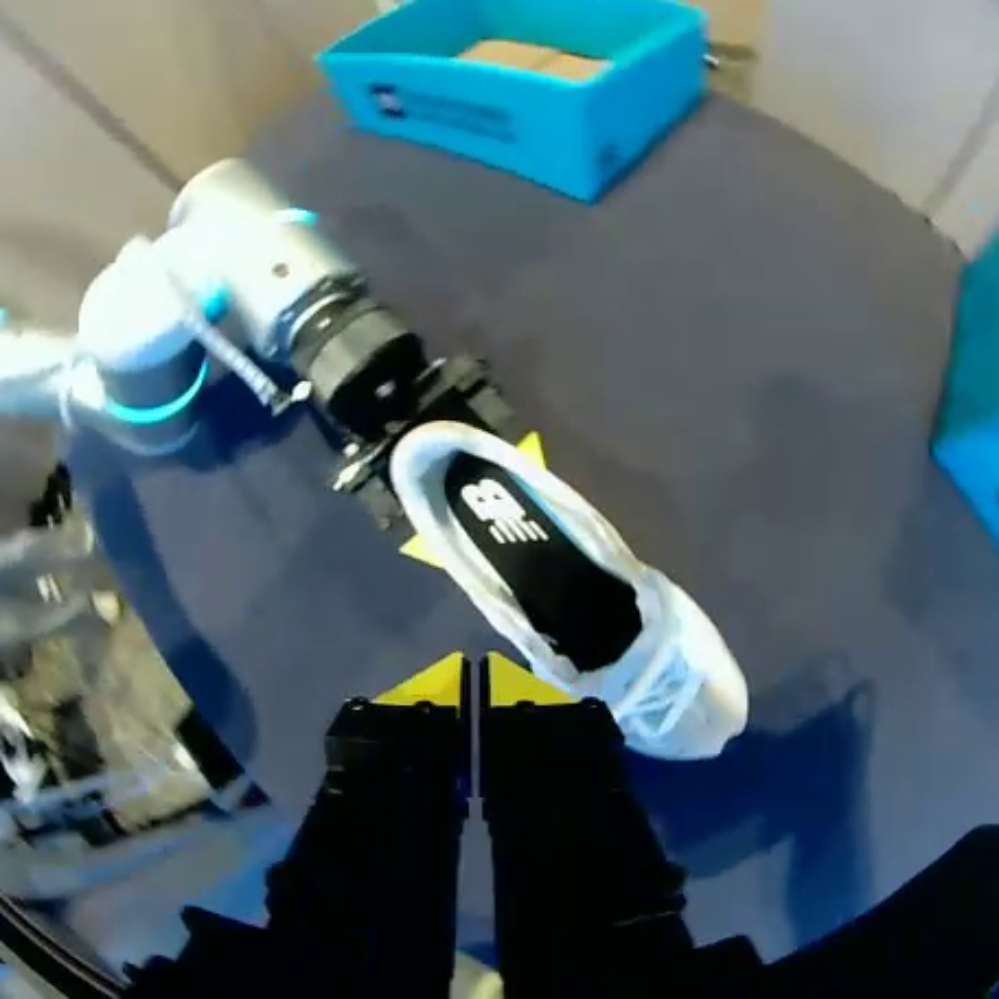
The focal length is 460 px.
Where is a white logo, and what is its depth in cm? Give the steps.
Pixel: (494, 504)
Edges: (474, 485), (524, 540)
Size in the image = √((524 - 474)² + (540 - 485)²) = 74 px
True size ≈ 4.9 cm
Depth = focal length × true size / size in the image = 460 × 4.9 / 74 = 30.5 cm
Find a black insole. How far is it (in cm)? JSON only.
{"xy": [557, 581], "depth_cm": 28.5}
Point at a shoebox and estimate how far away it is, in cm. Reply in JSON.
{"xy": [526, 110], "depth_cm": 30.4}
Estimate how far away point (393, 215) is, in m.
0.43
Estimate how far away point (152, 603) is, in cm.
40.4
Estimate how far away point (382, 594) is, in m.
0.35
